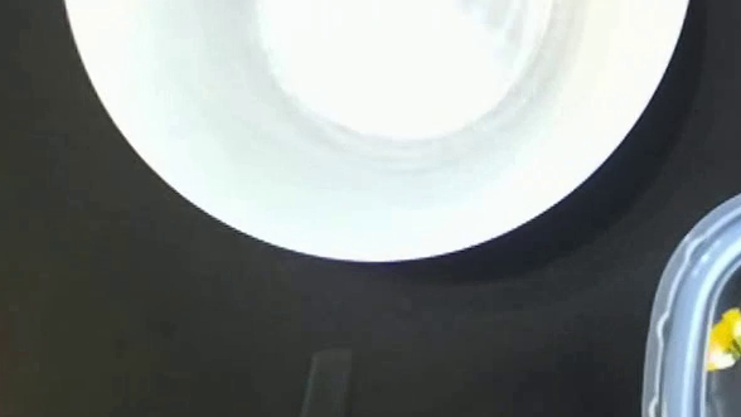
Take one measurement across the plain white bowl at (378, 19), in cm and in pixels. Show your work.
Actual span ≈ 15.5 cm
Opposite edges: (81, 54), (671, 54)
Apparent span = 671 − 81 = 590 px
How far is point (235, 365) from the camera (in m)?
0.328
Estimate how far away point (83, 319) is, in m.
0.333
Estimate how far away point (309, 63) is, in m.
0.305
